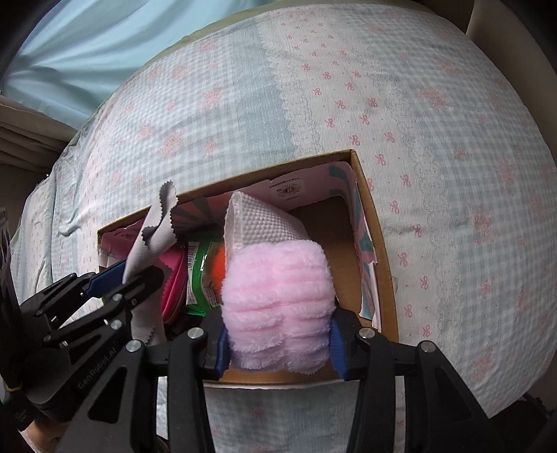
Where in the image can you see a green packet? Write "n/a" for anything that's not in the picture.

[200, 275]

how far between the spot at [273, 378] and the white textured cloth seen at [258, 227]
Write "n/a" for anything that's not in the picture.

roughly 11.9 centimeters

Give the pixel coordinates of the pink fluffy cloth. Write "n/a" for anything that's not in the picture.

[277, 300]

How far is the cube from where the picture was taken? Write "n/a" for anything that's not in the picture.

n/a

